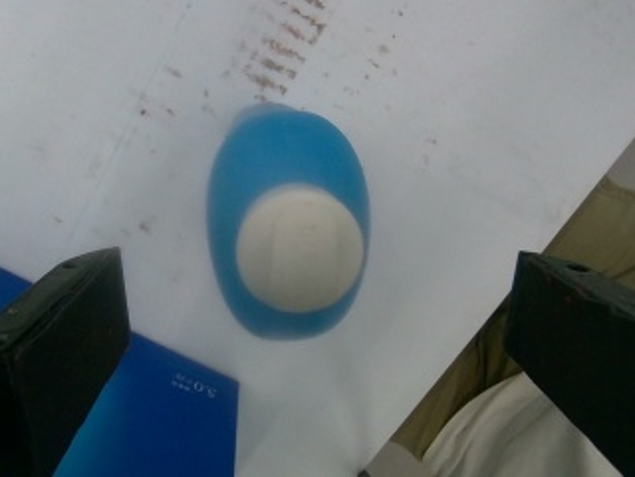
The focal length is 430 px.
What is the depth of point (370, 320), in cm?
33.2
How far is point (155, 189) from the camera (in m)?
0.293
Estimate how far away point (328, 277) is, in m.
0.104
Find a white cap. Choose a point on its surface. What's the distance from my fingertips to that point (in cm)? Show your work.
Where the fingertips would meet: at (308, 268), depth ≈ 11.4 cm
White cap: at (300, 247), depth ≈ 10.0 cm
Forward = object depth − fingertip depth = 10.0 − 11.4 = -1.4 cm
Right of the fingertips ≈ -0.3 cm
Down from the fingertips ≈ -0.6 cm
Distance = √(forward² + right² + down²) = √((-1.4)² + (-0.3)² + (-0.6)²) = 1.6 cm
